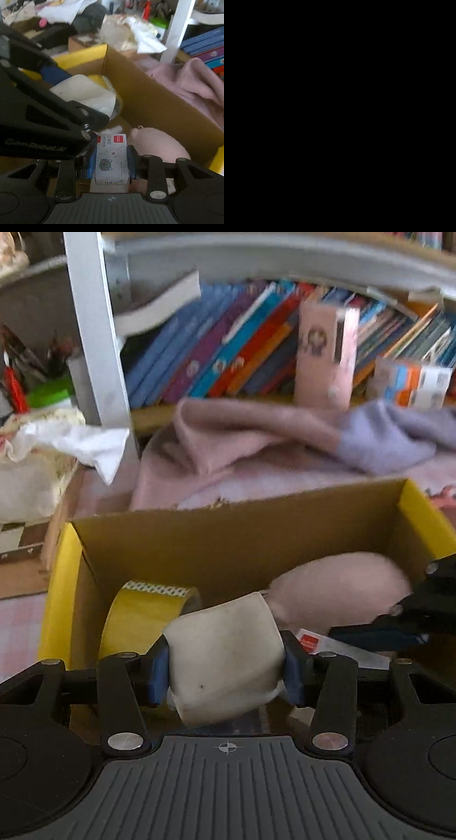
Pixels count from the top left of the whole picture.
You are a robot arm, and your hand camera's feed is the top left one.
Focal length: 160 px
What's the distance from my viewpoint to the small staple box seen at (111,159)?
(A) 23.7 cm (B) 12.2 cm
B
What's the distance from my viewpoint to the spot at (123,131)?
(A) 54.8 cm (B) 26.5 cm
B
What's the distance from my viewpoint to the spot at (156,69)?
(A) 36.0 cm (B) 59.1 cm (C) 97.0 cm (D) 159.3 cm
A
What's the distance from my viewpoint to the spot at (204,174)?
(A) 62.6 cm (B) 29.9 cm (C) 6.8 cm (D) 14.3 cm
C
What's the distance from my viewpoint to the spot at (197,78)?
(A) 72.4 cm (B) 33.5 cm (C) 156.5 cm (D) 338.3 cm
B
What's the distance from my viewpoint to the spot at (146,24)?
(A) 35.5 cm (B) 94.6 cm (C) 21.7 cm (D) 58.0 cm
A
